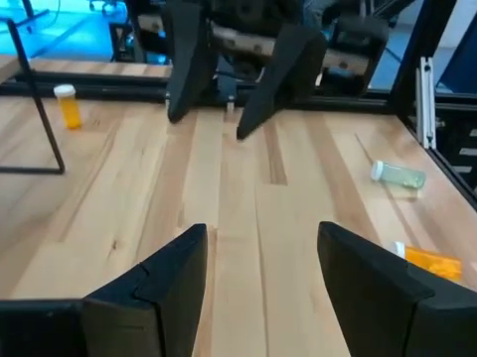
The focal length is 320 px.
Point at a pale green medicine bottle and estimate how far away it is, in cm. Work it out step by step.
Location: (387, 173)
Edge pixels: (371, 169), (423, 182)
Apparent span = sqrt((423 - 371)^2 + (182 - 169)^2) = 54 px
Actual span: about 6.8 cm
Distance = focal length * actual span / apparent span = 320 * 6.8 / 54 = 40.3 cm
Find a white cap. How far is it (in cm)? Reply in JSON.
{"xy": [65, 89], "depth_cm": 45.8}
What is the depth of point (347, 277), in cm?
8.4
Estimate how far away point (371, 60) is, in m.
0.207
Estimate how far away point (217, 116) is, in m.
0.548
